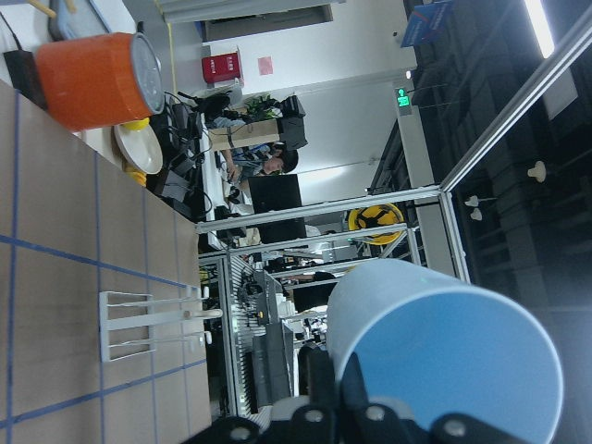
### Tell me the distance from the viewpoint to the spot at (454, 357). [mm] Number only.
195

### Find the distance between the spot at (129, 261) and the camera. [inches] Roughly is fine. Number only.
41

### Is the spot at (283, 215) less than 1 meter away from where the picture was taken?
nope

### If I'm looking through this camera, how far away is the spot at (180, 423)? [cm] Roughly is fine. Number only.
119

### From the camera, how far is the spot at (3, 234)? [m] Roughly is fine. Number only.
0.62

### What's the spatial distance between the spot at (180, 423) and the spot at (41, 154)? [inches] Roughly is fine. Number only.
32

